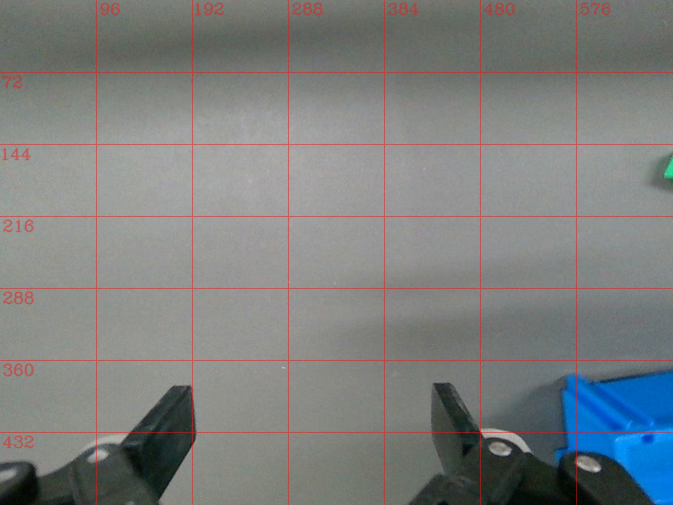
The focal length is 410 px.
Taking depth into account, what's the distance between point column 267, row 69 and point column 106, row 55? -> 20.8 centimeters.
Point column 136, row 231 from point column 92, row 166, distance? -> 10.3 centimeters.
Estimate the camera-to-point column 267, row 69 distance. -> 52.4 centimeters.
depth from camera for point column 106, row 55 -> 52.1 centimeters.
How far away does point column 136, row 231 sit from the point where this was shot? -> 55.4 centimeters.
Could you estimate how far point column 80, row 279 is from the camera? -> 56.3 centimeters.
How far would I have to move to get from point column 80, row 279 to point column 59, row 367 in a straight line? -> 13.6 centimeters.
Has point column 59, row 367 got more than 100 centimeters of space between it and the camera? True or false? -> False.
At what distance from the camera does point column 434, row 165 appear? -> 54.2 centimeters.
